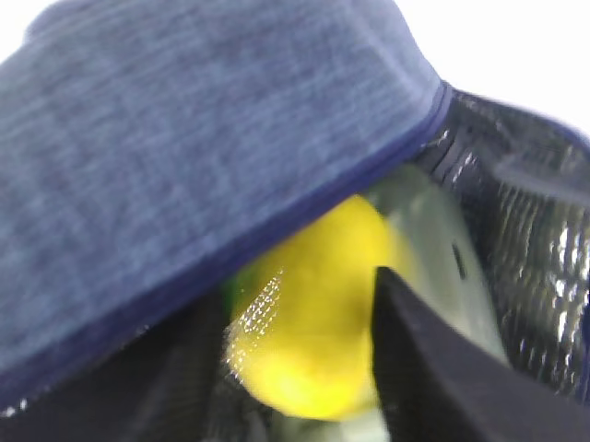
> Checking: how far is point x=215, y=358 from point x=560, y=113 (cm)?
approx. 22 cm
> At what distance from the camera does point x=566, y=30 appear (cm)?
approx. 25 cm
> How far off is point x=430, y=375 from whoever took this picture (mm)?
approx. 72 mm
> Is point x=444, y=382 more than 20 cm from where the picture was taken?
no
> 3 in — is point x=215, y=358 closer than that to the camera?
no
